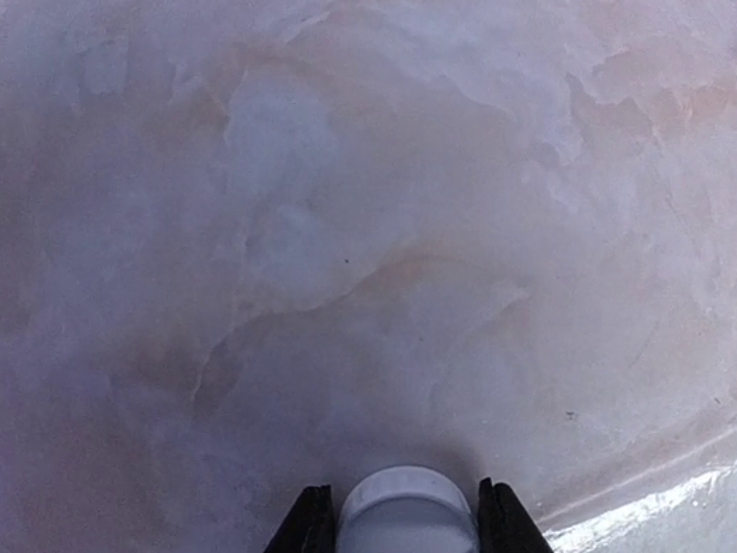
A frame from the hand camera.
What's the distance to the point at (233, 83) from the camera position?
4.2 inches
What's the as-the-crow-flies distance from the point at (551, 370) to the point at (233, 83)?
3.8 inches
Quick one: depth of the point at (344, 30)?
4.2 inches
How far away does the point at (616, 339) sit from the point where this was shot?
4.0 inches
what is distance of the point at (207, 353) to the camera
4.0 inches
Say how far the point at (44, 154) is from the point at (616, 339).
5.7 inches
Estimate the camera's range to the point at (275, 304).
4.0 inches
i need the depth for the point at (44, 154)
4.2 inches
